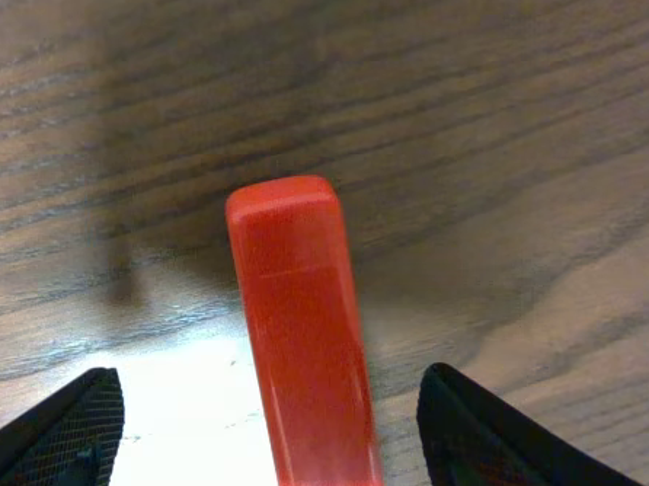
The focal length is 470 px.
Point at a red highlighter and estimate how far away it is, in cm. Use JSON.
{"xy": [285, 210], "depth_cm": 8.1}
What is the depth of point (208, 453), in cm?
12.6
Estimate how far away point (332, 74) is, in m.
0.12
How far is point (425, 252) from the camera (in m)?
0.12
